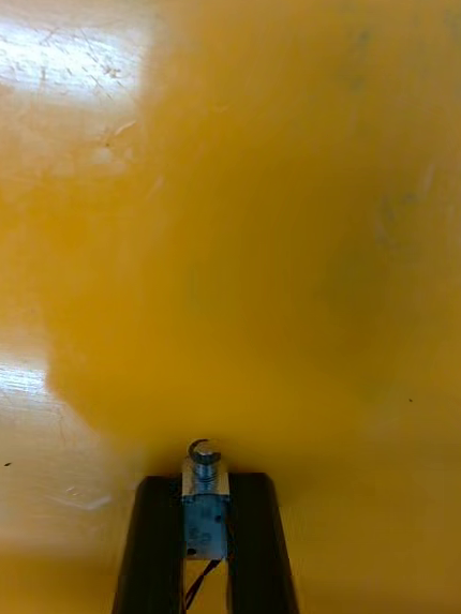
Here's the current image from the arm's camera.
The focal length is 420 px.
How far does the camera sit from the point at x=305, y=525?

approximately 10.4 centimeters

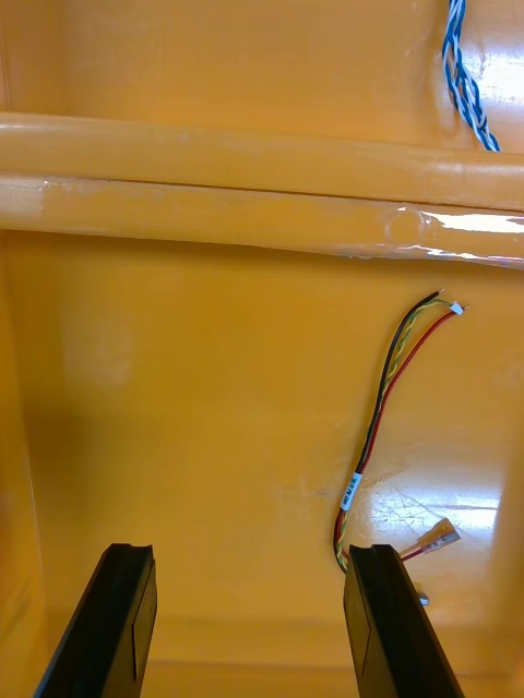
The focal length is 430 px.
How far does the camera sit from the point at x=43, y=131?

approximately 11.5 centimeters

